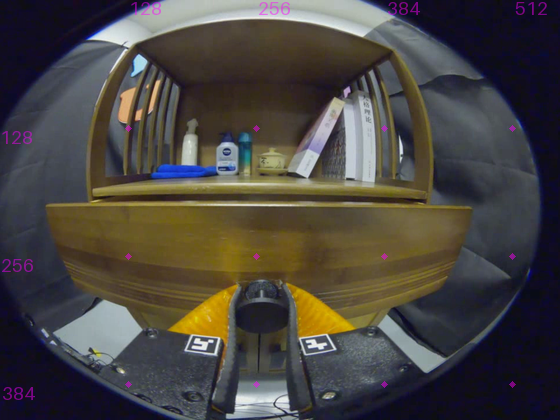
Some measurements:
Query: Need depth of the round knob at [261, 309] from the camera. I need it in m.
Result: I'd say 0.096 m.
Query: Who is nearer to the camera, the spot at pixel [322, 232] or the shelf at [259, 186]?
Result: The spot at pixel [322, 232], by the look of it.
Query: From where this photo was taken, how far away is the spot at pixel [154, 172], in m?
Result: 0.385 m or so.
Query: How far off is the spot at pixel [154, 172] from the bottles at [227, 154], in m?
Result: Roughly 0.205 m in a straight line.
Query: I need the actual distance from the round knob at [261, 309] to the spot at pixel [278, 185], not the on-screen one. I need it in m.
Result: About 0.150 m, straight-line.
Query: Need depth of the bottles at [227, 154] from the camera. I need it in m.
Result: 0.481 m from the camera.
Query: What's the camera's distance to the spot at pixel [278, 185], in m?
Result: Roughly 0.209 m from the viewpoint.
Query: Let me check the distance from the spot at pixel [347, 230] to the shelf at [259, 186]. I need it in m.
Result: Around 0.110 m, point to point.
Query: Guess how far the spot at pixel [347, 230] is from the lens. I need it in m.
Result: Depth: 0.140 m.
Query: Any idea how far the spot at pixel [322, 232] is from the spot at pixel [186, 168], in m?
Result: It comes to 0.373 m.
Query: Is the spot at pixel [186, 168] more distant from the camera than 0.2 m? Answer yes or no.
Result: Yes.
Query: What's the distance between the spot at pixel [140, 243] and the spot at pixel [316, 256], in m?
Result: Approximately 0.147 m.
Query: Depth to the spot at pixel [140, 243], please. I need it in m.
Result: Maybe 0.122 m.
